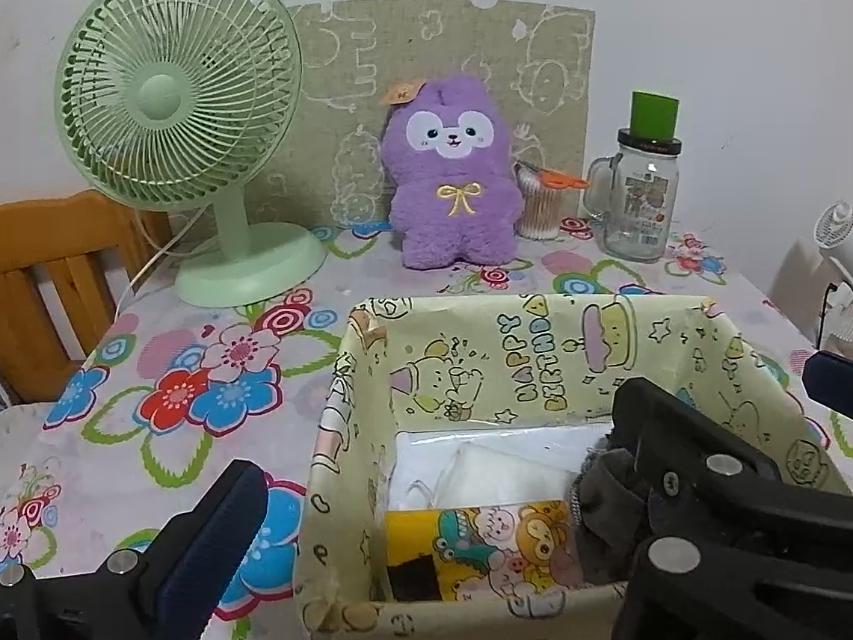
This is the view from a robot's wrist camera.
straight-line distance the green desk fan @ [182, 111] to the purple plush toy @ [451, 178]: 258 millimeters
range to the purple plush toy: 433 millimeters
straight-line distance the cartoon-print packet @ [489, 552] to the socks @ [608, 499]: 52 millimeters
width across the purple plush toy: 128 millimeters
